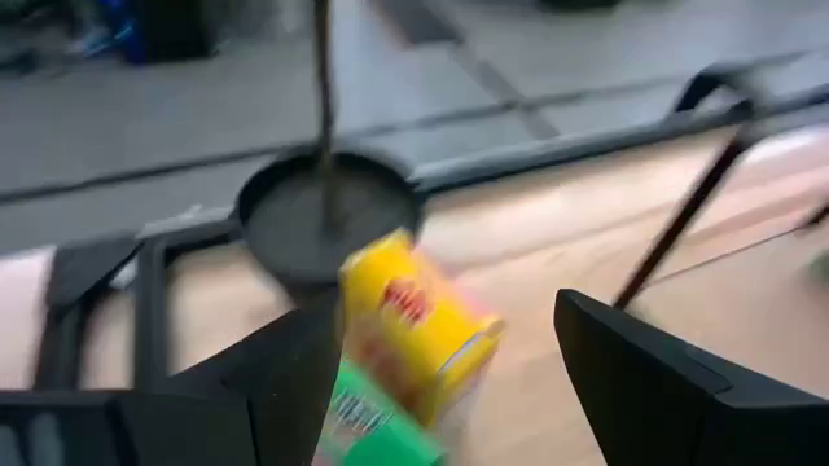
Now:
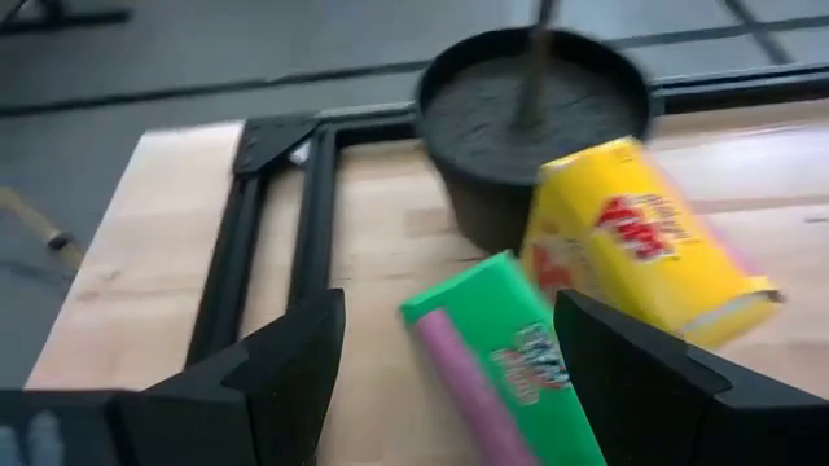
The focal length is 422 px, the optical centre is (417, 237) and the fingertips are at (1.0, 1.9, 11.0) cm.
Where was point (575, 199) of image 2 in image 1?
[368, 285]
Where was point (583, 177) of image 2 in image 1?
[371, 268]
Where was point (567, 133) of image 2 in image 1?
[363, 230]
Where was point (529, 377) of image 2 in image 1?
[345, 429]
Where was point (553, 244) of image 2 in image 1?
[363, 320]
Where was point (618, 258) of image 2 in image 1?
[401, 324]
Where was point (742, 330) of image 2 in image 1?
[483, 361]
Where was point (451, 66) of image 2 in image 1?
[259, 188]
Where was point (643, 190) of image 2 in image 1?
[410, 271]
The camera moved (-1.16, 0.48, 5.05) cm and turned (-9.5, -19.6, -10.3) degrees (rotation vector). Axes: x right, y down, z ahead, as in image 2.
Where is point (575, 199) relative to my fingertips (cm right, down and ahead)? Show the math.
Match in image 1: (368, 285)
Lens distortion: small
With the camera's turn undone = (368, 285) rotated by (9.5, 19.6, 10.3) degrees = (512, 218)
Shift in x = 512 − 575 = -63 px
Pixels from centre = 512 − 417 = 95 px
Depth = (focal length × move right − pixels from centre × move ahead) ÷ shift = (422 × (-1.16) − 95 × 5.05) ÷ (-63) = (-489.52 − 479.75) ÷ (-63) = -969.27 ÷ (-63) = 15.4 cm
Right of the camera = (x − centre x) × depth ÷ focal length = (575 − 417) × 15.4 ÷ 422 = 5.8 cm
Down from the camera = (y − centre y) × depth ÷ focal length = (199 − 237) × 15.4 ÷ 422 = -1.4 cm
Offset = (right, down, depth) − fingertips = (5.8, -1.4, 15.4) − (1.0, 1.9, 11.0) = (4.8, -3.3, 4.4) cm
Between the fingers? no
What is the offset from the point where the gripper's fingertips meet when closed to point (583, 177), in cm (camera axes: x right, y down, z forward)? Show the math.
Match in image 1: (371, 268)
Lens distortion: small
With the camera's turn undone = (371, 268) rotated by (9.5, 19.6, 10.3) degrees = (518, 202)
Shift in x = 518 − 583 = -65 px
Pixels from centre = 518 − 417 = 101 px
Depth = (focal length × move right − pixels from centre × move ahead) ÷ shift = (422 × (-1.16) − 101 × 5.05) ÷ (-65) = (-489.52 − 510.05) ÷ (-65) = -999.57 ÷ (-65) = 15.4 cm
Right of the camera = (x − centre x) × depth ÷ focal length = (583 − 417) × 15.4 ÷ 422 = 6.1 cm
Down from the camera = (y − centre y) × depth ÷ focal length = (177 − 237) × 15.4 ÷ 422 = -2.2 cm
Offset = (right, down, depth) − fingertips = (6.1, -2.2, 15.4) − (1.0, 1.9, 11.0) = (5.1, -4.1, 4.4) cm
Between the fingers? no
